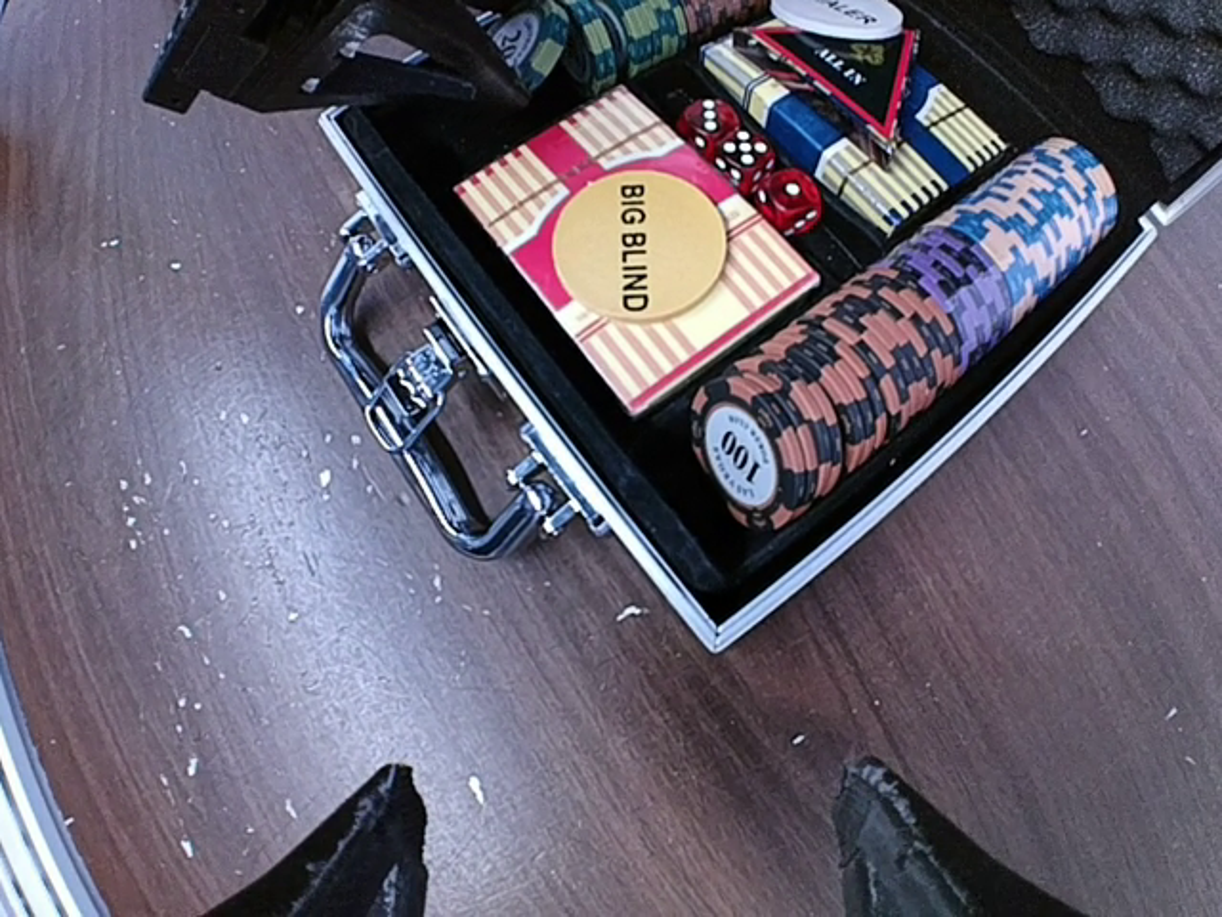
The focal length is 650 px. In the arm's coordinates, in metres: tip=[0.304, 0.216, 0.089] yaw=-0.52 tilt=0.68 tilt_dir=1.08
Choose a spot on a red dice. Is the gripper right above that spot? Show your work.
Red dice: pixel (787, 195)
Where the gripper would land: (637, 726)
Offset right in the image ≈ 0.049 m
Offset up in the image ≈ 0.151 m
Image right, in the arm's axes = (cos(yaw), sin(yaw)) = (cos(-0.52), sin(-0.52)) = (0.868, -0.497)
Image up, in the arm's axes = (-sin(yaw), cos(yaw)) = (0.497, 0.868)
Move = offset right · image right + offset up · image up = 0.049 · (0.868, -0.497) + 0.151 · (0.497, 0.868) = (0.118, 0.107) m
New position = tip + move = (0.304, 0.216) + (0.118, 0.107) = (0.422, 0.323) m
Length of the move = √(0.118² + 0.107²) = 0.159 m
Lined up (within 0.02 m)? 0.159 ≥ 0.02, so no
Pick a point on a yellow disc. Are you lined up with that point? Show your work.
Yellow disc: pixel (638, 249)
Where the gripper would land: (637, 726)
Offset right in the image ≈ 0.002 m
Offset up in the image ≈ 0.125 m
Image right, in the arm's axes = (cos(yaw), sin(yaw)) = (cos(-0.52), sin(-0.52)) = (0.868, -0.497)
Image up, in the arm's axes = (-sin(yaw), cos(yaw)) = (0.497, 0.868)
Move = offset right · image right + offset up · image up = 0.002 · (0.868, -0.497) + 0.125 · (0.497, 0.868) = (0.064, 0.108) m
New position = tip + move = (0.304, 0.216) + (0.064, 0.108) = (0.368, 0.324) m
Length of the move = √(0.064² + 0.108²) = 0.126 m
Lined up (within 0.02 m)? 0.126 ≥ 0.02, so no
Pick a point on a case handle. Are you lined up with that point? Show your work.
Case handle: pixel (401, 400)
Where the gripper would land: (637, 726)
Offset right in the image ≈ -0.063 m
Offset up in the image ≈ 0.088 m
Image right, in the arm's axes = (cos(yaw), sin(yaw)) = (cos(-0.52), sin(-0.52)) = (0.868, -0.497)
Image up, in the arm's axes = (-sin(yaw), cos(yaw)) = (0.497, 0.868)
Move = offset right · image right + offset up · image up = -0.063 · (0.868, -0.497) + 0.088 · (0.497, 0.868) = (-0.011, 0.108) m
New position = tip + move = (0.304, 0.216) + (-0.011, 0.108) = (0.293, 0.324) m
Length of the move = √((-0.011)² + 0.108²) = 0.109 m
Lined up (within 0.02 m)? 0.109 ≥ 0.02, so no
